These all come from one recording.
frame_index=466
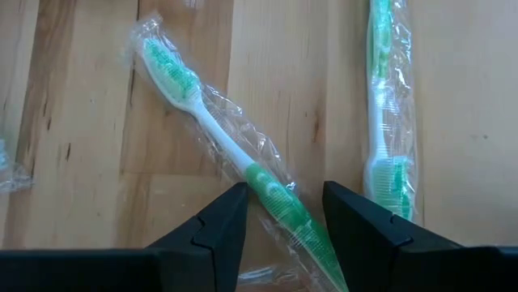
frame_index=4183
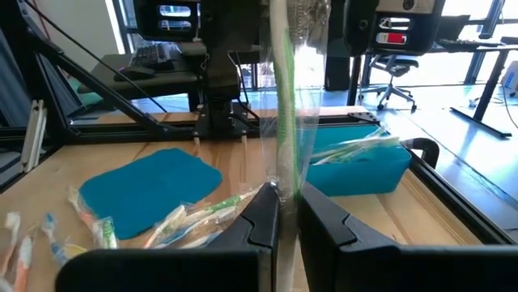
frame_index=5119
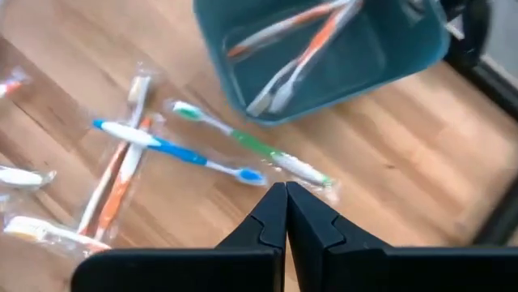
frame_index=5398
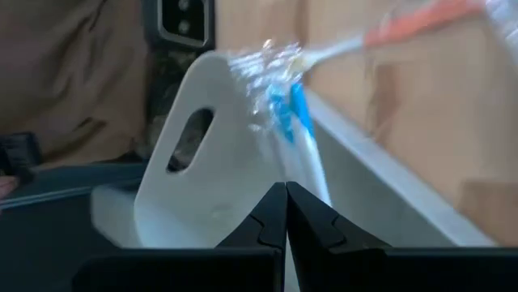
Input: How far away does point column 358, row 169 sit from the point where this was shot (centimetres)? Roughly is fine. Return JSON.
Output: {"result_cm": 16}
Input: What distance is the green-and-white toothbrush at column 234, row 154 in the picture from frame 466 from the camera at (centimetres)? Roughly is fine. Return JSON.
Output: {"result_cm": 11}
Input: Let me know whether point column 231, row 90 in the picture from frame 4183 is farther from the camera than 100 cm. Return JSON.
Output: {"result": false}
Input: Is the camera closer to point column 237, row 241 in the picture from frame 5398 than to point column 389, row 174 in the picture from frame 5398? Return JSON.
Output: {"result": true}
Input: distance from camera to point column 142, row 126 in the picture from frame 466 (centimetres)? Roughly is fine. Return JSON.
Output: {"result_cm": 11}
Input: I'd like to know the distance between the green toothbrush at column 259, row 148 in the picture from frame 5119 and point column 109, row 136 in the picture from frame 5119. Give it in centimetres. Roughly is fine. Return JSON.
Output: {"result_cm": 16}
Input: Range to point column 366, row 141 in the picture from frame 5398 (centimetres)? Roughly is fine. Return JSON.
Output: {"result_cm": 16}
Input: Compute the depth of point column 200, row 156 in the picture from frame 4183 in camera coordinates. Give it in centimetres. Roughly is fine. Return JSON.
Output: {"result_cm": 54}
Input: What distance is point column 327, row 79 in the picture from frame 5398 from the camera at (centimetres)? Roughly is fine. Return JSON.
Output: {"result_cm": 17}
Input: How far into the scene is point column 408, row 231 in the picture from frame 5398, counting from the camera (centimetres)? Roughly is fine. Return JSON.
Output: {"result_cm": 15}
